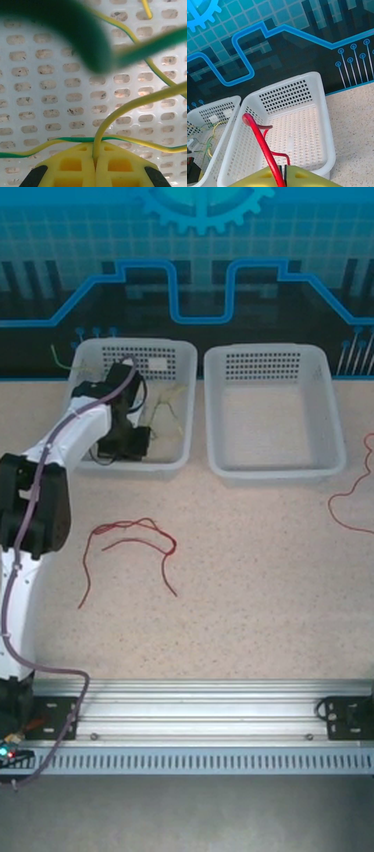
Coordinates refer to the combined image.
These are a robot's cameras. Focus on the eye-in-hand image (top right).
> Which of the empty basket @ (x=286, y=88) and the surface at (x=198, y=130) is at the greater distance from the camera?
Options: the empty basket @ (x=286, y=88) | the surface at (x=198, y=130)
the surface at (x=198, y=130)
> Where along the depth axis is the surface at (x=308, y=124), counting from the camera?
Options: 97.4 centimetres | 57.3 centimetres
57.3 centimetres
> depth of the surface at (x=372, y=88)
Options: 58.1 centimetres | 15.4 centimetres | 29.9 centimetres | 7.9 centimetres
58.1 centimetres
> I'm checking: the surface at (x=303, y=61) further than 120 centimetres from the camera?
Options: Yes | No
No
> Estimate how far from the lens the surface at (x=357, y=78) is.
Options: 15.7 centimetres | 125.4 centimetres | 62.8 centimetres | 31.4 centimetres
62.8 centimetres
